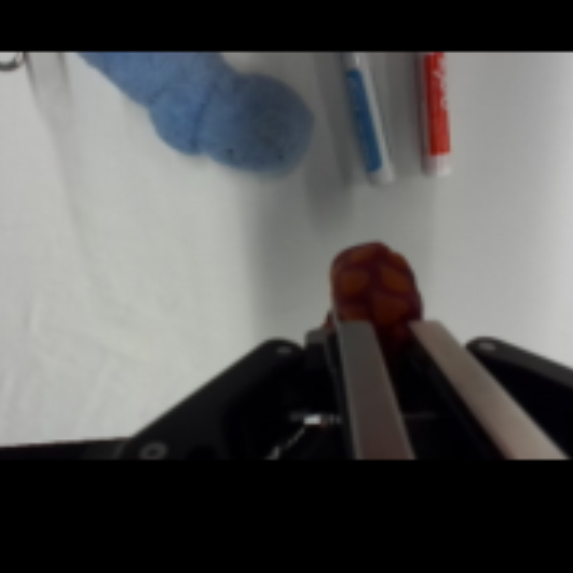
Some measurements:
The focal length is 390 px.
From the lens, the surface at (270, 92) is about 22 centimetres away.
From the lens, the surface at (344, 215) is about 30 centimetres away.
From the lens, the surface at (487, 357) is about 11 centimetres away.
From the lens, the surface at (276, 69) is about 26 centimetres away.
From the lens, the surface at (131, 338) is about 35 centimetres away.
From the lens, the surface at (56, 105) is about 27 centimetres away.
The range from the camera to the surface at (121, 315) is 34 centimetres.
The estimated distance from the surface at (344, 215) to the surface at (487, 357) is 21 centimetres.
